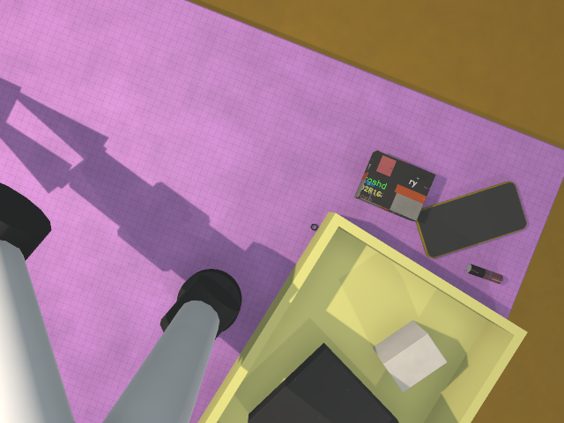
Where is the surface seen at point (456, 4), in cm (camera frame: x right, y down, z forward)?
(54.0, -64.1, 133.1)

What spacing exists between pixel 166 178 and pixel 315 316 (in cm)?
30.1

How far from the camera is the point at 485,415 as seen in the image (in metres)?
1.359

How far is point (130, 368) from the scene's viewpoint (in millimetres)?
638

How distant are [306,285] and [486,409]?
1.080 meters

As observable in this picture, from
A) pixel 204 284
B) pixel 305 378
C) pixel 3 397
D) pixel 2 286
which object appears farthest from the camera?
pixel 305 378

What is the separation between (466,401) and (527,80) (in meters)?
1.133

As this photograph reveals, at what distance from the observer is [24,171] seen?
24.79 inches

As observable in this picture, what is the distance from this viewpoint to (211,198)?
0.634m

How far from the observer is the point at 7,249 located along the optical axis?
285 millimetres

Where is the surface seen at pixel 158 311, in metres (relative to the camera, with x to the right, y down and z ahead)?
(-0.184, 0.148, 0.636)

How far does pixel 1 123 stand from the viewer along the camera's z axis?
24.72 inches

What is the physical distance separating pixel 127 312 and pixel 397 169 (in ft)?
1.464

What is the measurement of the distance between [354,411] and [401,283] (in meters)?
0.195

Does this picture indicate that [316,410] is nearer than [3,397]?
No

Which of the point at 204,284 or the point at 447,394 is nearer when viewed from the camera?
the point at 204,284

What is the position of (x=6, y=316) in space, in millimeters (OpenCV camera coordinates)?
(-151, 58, 235)

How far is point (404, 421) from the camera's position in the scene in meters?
0.641

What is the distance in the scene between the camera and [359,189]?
0.615 m

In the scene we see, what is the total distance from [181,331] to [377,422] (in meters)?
0.367

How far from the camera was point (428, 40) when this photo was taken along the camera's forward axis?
4.372 feet

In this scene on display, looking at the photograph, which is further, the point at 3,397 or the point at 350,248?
the point at 350,248

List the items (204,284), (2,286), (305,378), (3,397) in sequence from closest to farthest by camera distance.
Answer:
(3,397) → (2,286) → (204,284) → (305,378)
